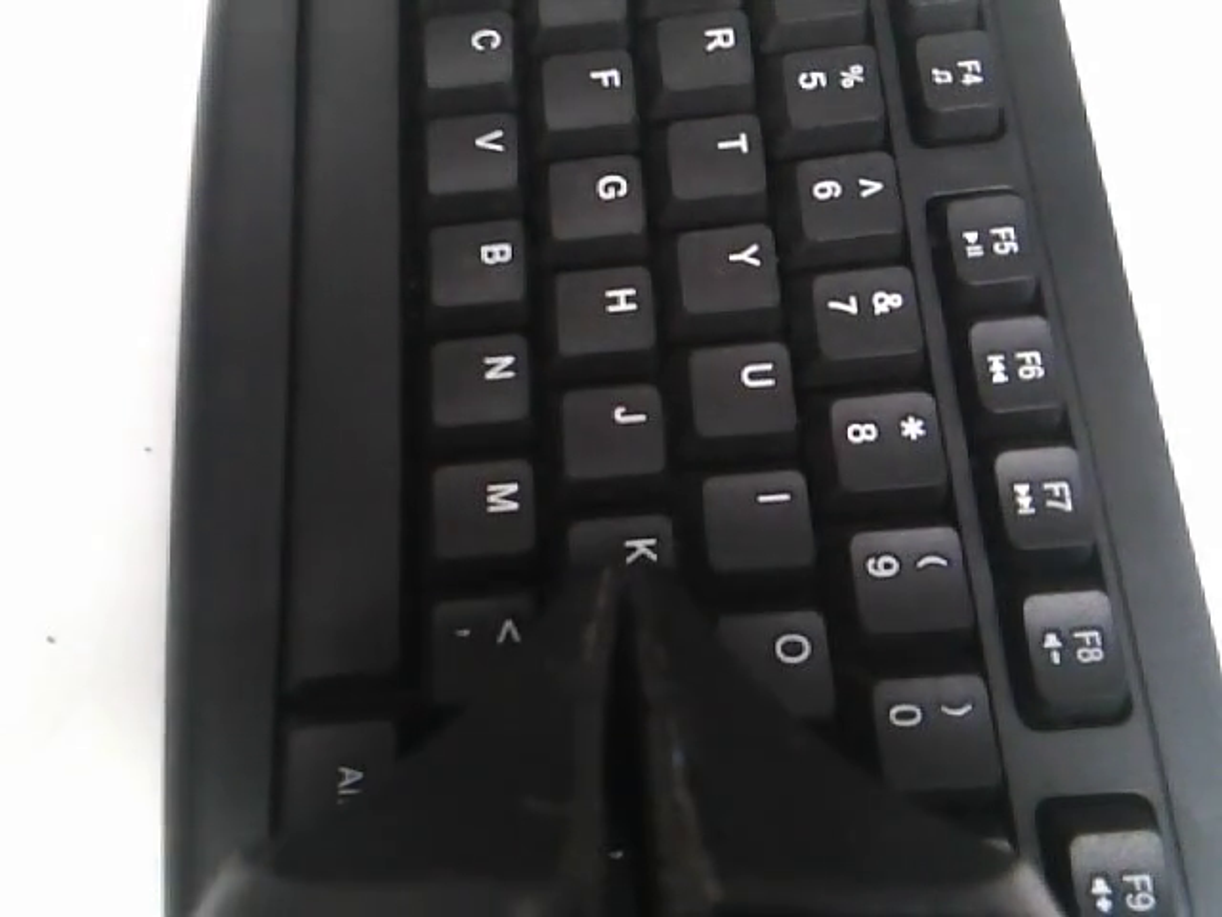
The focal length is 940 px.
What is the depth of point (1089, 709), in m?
0.120
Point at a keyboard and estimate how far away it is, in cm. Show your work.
Pixel: (732, 295)
Endpoints: (178, 457), (1165, 457)
Size in pixels = 1165 − 178 = 987 px
Actual size ≈ 14.4 cm
Depth = focal length × actual size ÷ size in pixels = 940 × 14.4 ÷ 987 = 13.7 cm
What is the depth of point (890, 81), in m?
0.150
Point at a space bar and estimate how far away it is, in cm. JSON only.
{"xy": [346, 467], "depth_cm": 13.7}
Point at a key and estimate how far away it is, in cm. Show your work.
Pixel: (715, 180)
Endpoints: (662, 176), (765, 166)
Size in pixels = √((765 − 662)² + (176 − 166)²) = 103 px
Actual size ≈ 1.6 cm
Depth = focal length × actual size ÷ size in pixels = 940 × 1.6 ÷ 103 = 14.6 cm
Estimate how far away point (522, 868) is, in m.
0.053
